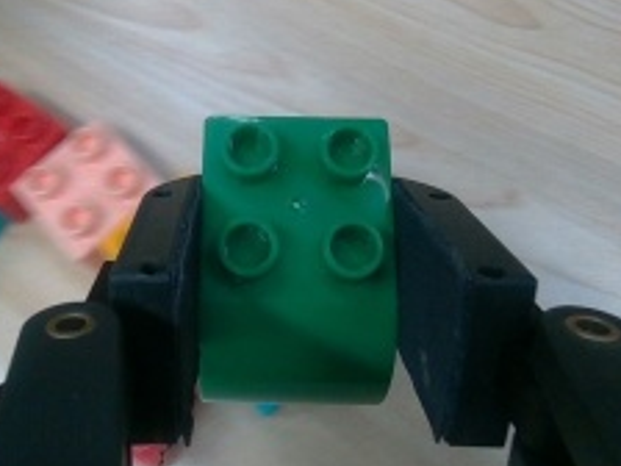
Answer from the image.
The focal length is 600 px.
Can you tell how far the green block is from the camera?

10.0cm

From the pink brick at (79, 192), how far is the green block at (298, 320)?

9.2cm

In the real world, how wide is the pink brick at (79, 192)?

3.3cm

